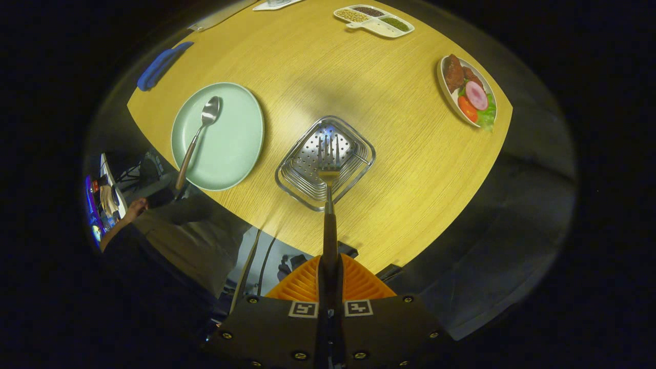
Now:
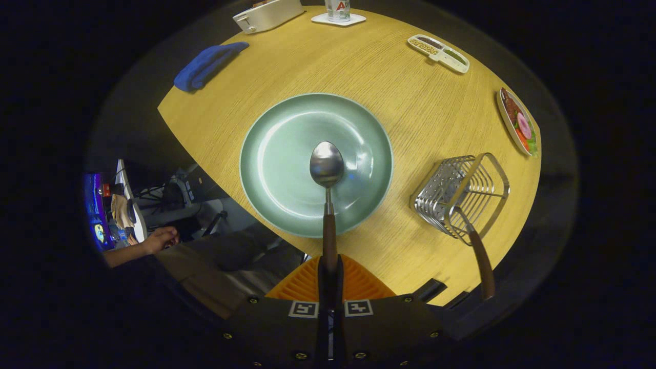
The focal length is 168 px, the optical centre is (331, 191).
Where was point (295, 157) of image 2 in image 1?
[208, 134]
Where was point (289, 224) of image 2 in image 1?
[206, 184]
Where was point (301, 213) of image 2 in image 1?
[214, 176]
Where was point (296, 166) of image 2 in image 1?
[209, 141]
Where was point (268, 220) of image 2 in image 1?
[194, 183]
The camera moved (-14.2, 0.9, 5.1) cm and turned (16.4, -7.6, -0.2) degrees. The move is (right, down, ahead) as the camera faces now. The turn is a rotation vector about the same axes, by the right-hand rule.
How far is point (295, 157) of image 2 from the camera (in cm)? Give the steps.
Match in image 1: (208, 134)
Lens distortion: too large to triangulate
Depth ≈ 23.4 cm
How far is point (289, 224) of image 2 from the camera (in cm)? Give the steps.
Match in image 1: (206, 184)
Lens distortion: too large to triangulate
Depth ≈ 22.6 cm
